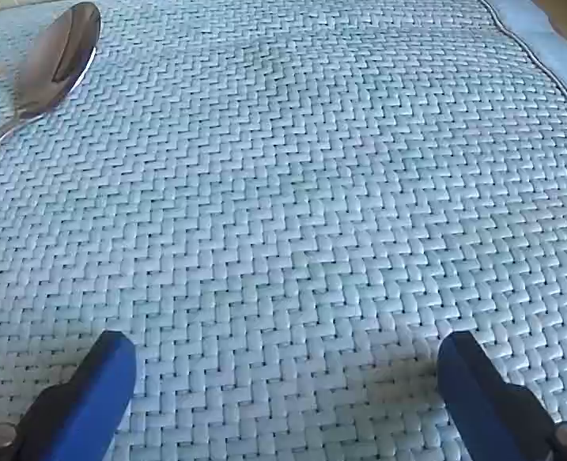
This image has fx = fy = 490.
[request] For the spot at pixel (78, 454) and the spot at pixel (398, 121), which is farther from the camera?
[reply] The spot at pixel (398, 121).
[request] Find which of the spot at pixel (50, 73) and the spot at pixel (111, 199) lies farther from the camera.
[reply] The spot at pixel (50, 73).
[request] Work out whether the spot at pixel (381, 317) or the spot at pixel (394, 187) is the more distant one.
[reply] The spot at pixel (394, 187).
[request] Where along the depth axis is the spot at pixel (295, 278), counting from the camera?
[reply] 137 mm.
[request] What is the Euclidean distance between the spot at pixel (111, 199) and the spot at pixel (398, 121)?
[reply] 109 mm.
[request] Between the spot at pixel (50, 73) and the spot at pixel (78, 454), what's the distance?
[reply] 163 mm.
